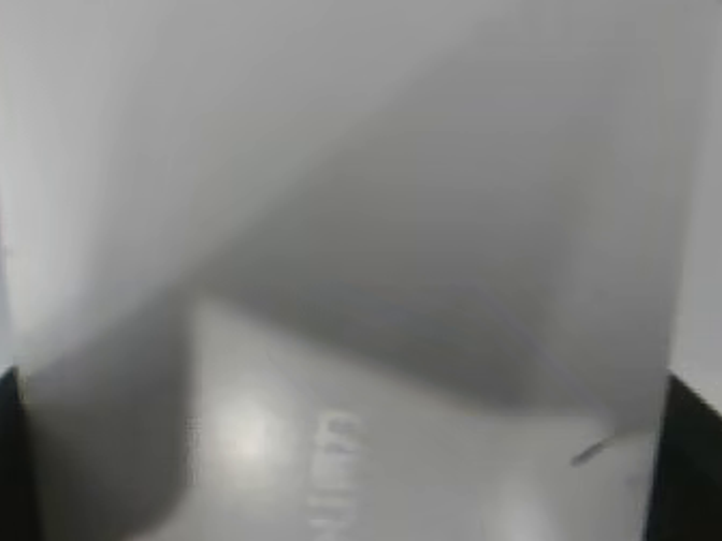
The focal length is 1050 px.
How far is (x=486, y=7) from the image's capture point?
8.9 centimetres

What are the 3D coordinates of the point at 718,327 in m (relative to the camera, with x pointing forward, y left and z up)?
(0.189, -0.063, -0.010)

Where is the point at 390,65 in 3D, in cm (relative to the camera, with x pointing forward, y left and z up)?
(9.1, -0.3, 1.8)

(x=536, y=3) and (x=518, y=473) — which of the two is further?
(x=518, y=473)

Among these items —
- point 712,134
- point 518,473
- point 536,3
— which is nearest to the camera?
point 536,3

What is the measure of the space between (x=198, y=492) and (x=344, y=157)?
0.041 m

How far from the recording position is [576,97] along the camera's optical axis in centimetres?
9.2

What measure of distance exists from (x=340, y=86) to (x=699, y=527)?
0.158ft

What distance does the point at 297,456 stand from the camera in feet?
0.360

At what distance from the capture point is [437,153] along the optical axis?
95 millimetres

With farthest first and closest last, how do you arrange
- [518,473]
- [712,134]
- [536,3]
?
[712,134]
[518,473]
[536,3]

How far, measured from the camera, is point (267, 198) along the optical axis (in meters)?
0.097

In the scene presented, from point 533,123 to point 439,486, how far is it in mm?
40

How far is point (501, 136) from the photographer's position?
94mm

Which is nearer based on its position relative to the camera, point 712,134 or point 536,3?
point 536,3

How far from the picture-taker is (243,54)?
9.2 centimetres

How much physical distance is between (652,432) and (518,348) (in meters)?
0.015

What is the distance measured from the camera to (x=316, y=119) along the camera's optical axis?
0.094 m

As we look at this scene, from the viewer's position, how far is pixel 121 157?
0.316 ft

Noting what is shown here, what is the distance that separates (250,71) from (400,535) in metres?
0.053

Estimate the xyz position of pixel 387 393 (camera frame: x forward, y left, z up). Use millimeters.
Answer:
(106, -3, -12)

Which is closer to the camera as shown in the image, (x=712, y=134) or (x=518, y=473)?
(x=518, y=473)

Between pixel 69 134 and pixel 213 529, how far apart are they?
46mm
